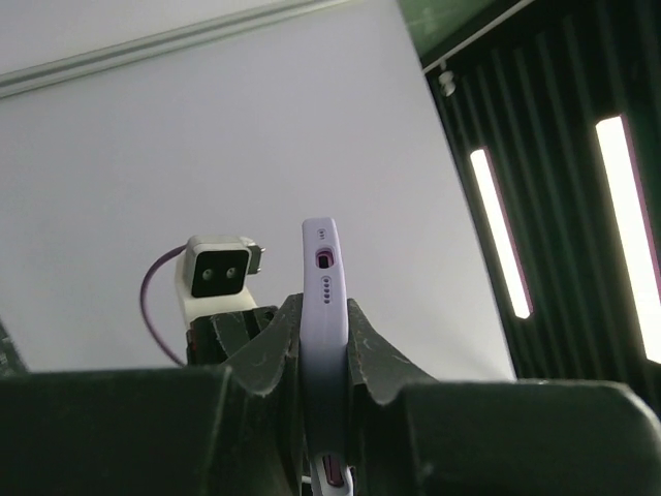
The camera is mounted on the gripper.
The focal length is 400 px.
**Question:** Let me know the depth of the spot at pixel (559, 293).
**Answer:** 236.8 cm

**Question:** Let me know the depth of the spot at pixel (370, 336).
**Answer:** 10.1 cm

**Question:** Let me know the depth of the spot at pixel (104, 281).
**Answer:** 76.6 cm

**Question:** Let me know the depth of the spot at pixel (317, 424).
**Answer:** 9.7 cm

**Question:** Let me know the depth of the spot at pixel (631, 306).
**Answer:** 198.9 cm

